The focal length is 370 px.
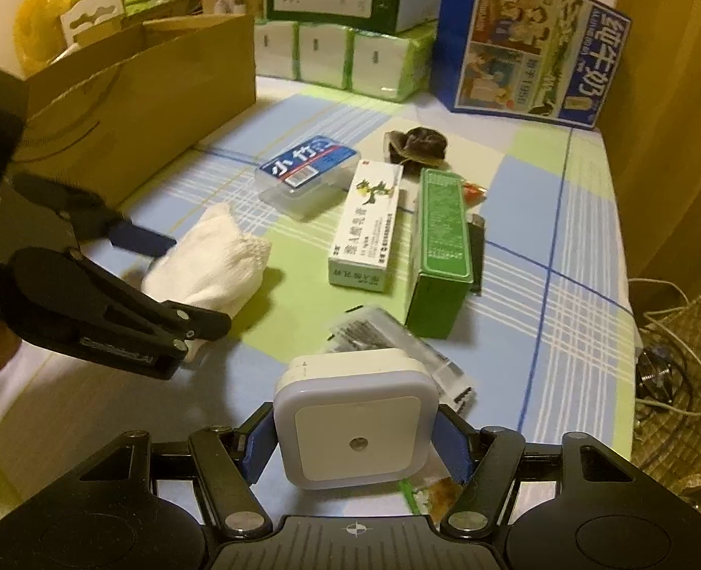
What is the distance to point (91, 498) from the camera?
0.168ft

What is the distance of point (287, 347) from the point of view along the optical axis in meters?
0.237

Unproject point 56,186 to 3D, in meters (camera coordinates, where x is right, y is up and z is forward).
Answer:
(-0.176, 0.064, 0.174)

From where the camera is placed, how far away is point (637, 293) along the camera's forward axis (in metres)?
0.727

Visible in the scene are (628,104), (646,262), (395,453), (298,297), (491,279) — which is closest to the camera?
(395,453)

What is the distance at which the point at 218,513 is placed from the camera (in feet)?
0.186

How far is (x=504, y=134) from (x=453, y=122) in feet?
0.237

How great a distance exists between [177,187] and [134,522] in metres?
0.357

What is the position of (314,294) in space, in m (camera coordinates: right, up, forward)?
(-0.025, -0.007, 0.267)

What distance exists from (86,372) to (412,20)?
1.850ft

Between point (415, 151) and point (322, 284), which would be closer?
point (322, 284)

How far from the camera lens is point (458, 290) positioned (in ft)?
0.696

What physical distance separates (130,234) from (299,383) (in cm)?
18.1

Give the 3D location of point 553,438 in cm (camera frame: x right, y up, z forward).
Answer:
(12.9, -9.5, 20.4)

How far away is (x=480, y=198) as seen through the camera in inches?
13.72

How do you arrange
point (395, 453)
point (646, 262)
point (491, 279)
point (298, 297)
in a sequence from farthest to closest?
1. point (646, 262)
2. point (491, 279)
3. point (298, 297)
4. point (395, 453)

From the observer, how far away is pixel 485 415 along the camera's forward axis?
0.701ft

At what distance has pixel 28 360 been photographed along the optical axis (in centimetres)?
20.7

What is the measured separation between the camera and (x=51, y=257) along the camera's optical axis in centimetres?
13.1

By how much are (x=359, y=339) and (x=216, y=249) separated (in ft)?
0.335

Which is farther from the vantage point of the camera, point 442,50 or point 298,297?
point 442,50

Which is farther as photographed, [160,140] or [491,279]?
[160,140]

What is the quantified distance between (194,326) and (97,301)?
0.067 meters
